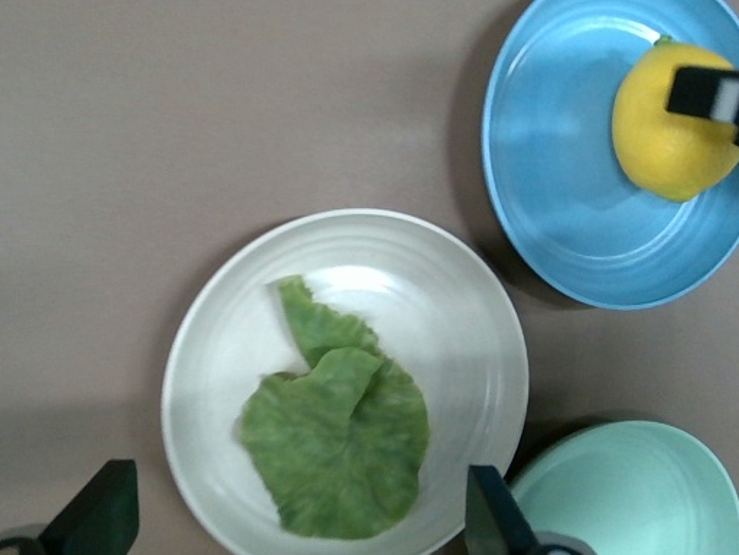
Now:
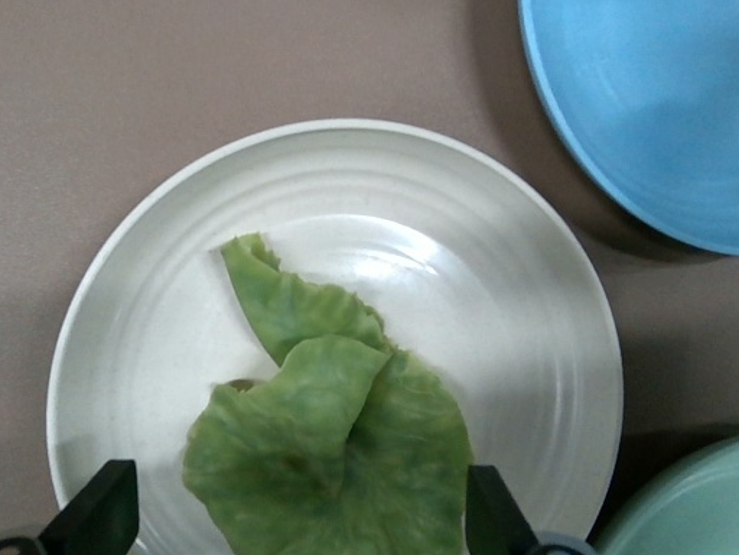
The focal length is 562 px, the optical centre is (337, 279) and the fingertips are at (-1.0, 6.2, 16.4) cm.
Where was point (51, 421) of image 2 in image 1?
[166, 394]
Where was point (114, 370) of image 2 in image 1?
[199, 362]
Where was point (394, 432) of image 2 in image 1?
[380, 412]
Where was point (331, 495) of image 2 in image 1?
[337, 452]
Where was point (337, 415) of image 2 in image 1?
[347, 399]
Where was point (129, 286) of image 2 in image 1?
[215, 307]
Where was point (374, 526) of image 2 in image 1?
[362, 474]
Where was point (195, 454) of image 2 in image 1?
[248, 421]
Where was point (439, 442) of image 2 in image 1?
[408, 420]
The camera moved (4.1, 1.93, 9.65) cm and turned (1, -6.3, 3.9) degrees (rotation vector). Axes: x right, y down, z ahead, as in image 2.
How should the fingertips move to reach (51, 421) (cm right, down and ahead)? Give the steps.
Same point in image 1: (166, 394)
Lens distortion: small
Corrected for the turn = (166, 394) rotated by (-1, 6.3, -3.9) degrees = (239, 410)
Shift in x = 239 - 51 = 188 px
Pixels from centre = 239 - 337 = -98 px
Depth = (focal length * move right - pixels from centre * move ahead) / shift = (562 * 4.1 - (-98) * 9.65) / 188 = (2304.2 - (-945.7)) / 188 = 3249.9 / 188 = 17.3 cm
Right of the camera = (x - centre x) * depth / focal length = (51 - 337) * 17.3 / 562 = -8.8 cm
Down from the camera = (y - centre y) * depth / focal length = (421 - 279) * 17.3 / 562 = 4.4 cm
Offset = (right, down, depth) - fingertips = (-8.8, 4.4, 17.3) - (-1.0, 6.2, 16.4) = (-7.8, -1.8, 0.9) cm
Between the fingers? no
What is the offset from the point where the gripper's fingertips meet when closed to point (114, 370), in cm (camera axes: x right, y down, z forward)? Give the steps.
Same point in image 1: (199, 362)
Lens distortion: small
Corrected for the turn = (199, 362) rotated by (-1, 6.3, -3.9) degrees = (269, 377)
Shift in x = 269 - 114 = 155 px
Pixels from centre = 269 - 337 = -68 px
Depth = (focal length * move right - pixels from centre * move ahead) / shift = (562 * 4.1 - (-68) * 9.65) / 155 = (2304.2 - (-656.2)) / 155 = 2960.4 / 155 = 19.1 cm
Right of the camera = (x - centre x) * depth / focal length = (114 - 337) * 19.1 / 562 = -7.6 cm
Down from the camera = (y - centre y) * depth / focal length = (370 - 279) * 19.1 / 562 = 3.1 cm
Offset = (right, down, depth) - fingertips = (-7.6, 3.1, 19.1) - (-1.0, 6.2, 16.4) = (-6.6, -3.1, 2.7) cm
Between the fingers? no
